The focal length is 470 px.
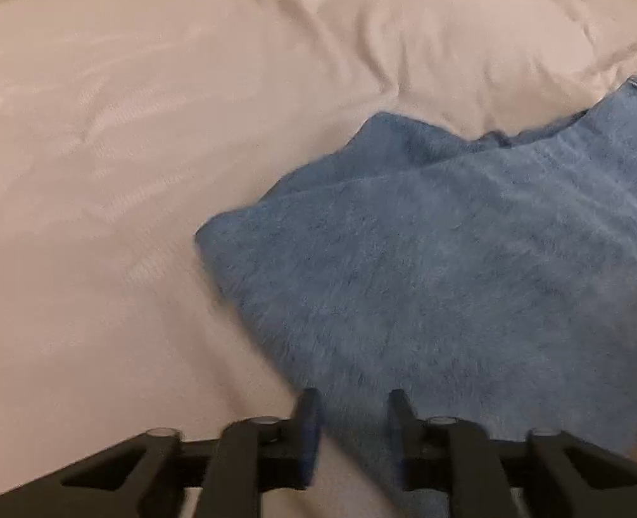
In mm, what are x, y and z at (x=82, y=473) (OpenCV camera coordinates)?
(-45, 39, 74)

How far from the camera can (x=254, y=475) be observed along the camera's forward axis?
0.254 feet

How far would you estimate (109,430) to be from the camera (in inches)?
8.05

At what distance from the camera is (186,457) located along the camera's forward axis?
0.09 m

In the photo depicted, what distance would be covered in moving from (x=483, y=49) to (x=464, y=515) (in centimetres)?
57.9

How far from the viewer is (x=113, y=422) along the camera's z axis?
208mm

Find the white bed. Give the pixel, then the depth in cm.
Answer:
[114, 147], 37.6 cm

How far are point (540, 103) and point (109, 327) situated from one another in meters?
0.47

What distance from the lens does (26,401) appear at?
211mm

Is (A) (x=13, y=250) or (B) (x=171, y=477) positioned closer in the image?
(B) (x=171, y=477)

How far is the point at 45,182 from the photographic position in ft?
1.12

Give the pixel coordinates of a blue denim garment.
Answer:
(483,273)

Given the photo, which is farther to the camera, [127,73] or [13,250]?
[127,73]

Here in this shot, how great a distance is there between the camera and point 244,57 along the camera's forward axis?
0.50m

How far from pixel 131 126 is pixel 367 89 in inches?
9.15

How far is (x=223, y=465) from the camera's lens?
0.266 ft

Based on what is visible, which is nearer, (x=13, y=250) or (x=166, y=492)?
(x=166, y=492)

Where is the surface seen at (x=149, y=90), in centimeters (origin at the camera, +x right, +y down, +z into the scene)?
(-17.6, -17.4, 44.4)

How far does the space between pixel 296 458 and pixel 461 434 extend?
3.6 cm
